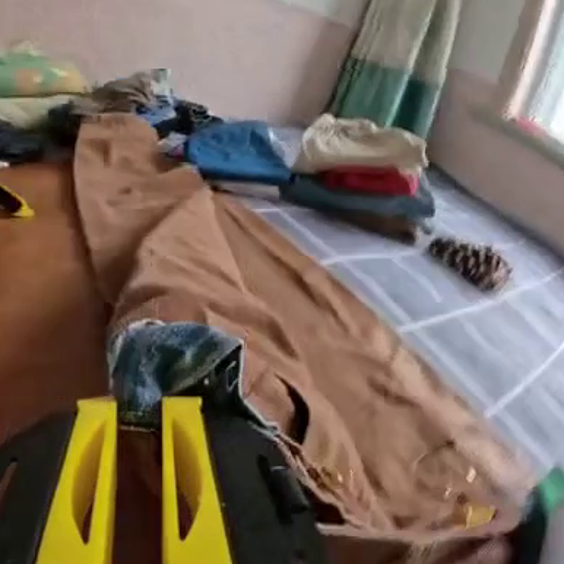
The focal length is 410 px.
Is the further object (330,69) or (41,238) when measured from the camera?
(330,69)

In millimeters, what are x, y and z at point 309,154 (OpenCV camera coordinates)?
(101, -418, 1378)

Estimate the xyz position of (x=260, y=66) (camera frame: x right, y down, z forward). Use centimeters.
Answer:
(-5.6, -133.8, 248.3)

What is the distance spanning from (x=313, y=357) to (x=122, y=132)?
3.309 feet

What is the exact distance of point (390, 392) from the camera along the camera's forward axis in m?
0.729

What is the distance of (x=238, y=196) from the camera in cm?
129.2

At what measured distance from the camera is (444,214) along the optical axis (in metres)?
2.060

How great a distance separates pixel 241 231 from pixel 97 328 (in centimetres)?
57.9

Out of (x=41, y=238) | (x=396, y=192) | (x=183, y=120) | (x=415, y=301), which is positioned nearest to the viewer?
(x=41, y=238)

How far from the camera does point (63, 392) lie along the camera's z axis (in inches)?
18.56

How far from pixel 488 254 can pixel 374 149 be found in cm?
50.3

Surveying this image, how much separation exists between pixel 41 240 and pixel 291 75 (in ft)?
7.722

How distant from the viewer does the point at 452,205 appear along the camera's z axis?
7.519 feet

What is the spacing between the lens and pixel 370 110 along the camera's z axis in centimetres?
272.6

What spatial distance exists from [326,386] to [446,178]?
256.1 cm

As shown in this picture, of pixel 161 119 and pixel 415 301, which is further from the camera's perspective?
pixel 161 119

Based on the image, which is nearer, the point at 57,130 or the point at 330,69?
the point at 57,130

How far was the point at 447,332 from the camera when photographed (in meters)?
1.038

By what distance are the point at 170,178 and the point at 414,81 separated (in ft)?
6.854

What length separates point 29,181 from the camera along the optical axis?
104.4 cm

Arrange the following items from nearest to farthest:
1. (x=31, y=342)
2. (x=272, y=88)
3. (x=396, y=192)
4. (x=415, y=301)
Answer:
(x=31, y=342) < (x=415, y=301) < (x=396, y=192) < (x=272, y=88)

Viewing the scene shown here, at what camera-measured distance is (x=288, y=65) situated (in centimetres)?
260.3

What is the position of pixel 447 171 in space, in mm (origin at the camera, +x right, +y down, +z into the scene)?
(1148, -786, 2821)
